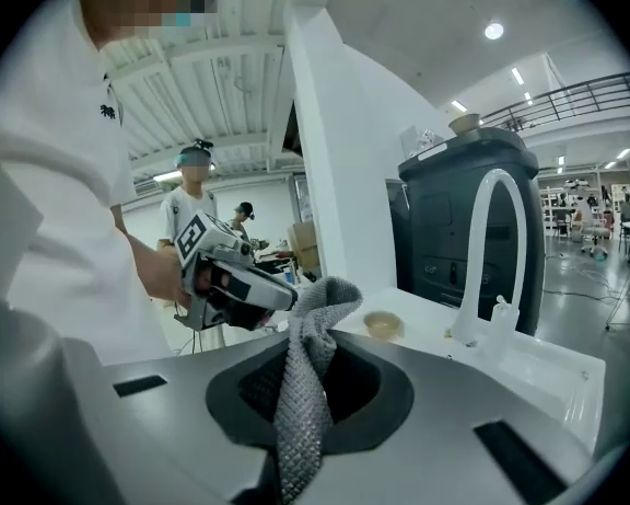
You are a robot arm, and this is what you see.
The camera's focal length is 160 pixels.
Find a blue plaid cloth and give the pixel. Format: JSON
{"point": null}

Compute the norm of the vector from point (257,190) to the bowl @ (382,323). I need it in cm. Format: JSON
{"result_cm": 354.9}

